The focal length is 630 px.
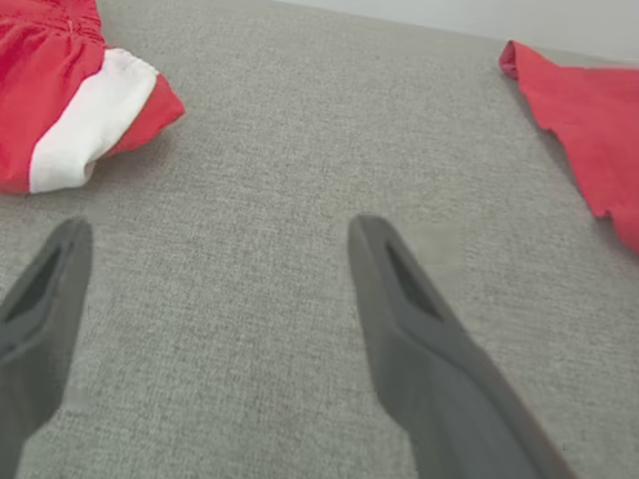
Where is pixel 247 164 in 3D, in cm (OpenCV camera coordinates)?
(-2.9, -3.1, 25.4)

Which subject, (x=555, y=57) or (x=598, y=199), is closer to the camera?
(x=598, y=199)

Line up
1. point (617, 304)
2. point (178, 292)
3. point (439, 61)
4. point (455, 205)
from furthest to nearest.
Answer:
point (439, 61) > point (455, 205) > point (617, 304) > point (178, 292)

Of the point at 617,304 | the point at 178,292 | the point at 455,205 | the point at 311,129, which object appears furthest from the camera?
the point at 311,129

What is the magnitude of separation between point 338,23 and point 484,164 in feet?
0.545

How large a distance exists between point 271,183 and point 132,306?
0.080 m

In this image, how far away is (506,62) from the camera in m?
0.367

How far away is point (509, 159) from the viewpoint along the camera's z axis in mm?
289

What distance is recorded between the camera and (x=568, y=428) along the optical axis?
0.636 feet

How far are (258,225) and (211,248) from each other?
0.022 m

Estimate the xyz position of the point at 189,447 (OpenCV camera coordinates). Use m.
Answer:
(-0.035, 0.057, 0.169)

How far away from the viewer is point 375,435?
0.182 metres

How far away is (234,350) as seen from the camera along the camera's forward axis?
0.628 feet

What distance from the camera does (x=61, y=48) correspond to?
0.227 m

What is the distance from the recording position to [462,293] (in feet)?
0.728

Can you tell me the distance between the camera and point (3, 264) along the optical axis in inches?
7.77

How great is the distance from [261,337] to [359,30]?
260mm

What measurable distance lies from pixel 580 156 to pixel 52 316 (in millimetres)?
255

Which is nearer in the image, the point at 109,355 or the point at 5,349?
the point at 5,349

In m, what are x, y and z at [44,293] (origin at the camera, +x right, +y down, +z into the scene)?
(-0.040, 0.008, 0.088)

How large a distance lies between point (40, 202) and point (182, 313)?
0.242 feet

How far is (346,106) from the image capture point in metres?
0.303

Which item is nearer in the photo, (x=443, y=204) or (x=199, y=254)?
(x=199, y=254)
